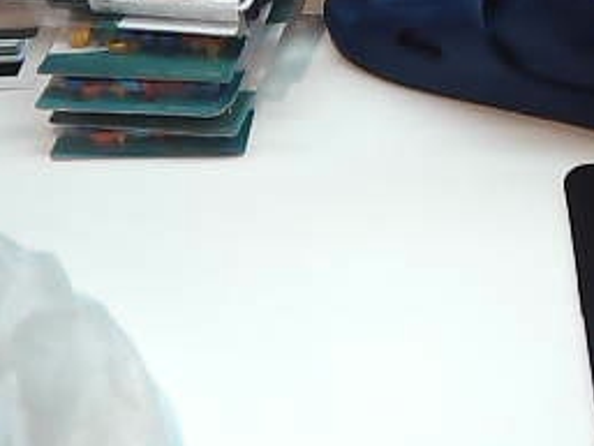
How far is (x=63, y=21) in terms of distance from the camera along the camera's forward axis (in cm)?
73.1

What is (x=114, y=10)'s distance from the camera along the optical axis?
2.338 ft

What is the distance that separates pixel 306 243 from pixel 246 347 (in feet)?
0.274

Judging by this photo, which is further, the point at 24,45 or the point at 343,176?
the point at 24,45

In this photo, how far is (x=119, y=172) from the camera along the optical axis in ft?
2.271

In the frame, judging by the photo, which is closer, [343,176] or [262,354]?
[262,354]

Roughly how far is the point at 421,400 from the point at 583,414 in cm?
8.0

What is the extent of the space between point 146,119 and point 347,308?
0.685 feet

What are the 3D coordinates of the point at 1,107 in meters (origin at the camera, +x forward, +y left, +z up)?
(0.763, 0.205, 0.079)

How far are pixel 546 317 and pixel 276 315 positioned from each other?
0.147m

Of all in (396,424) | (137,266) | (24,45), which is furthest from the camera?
(24,45)

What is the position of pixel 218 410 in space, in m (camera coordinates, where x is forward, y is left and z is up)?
(0.535, 0.040, -0.096)

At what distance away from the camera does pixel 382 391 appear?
0.529 meters

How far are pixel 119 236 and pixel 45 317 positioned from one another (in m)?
0.176

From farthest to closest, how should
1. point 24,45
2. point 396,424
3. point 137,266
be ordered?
point 24,45
point 137,266
point 396,424

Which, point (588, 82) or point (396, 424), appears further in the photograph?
point (588, 82)

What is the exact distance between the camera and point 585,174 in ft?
2.050

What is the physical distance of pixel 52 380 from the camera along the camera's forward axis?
0.471 m

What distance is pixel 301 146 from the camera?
686 mm

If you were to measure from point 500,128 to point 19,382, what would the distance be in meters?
0.354

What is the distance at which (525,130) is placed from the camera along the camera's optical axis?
667 mm

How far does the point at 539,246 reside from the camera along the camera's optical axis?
589 mm

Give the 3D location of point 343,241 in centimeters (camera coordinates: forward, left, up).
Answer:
(61.6, -2.7, -1.1)
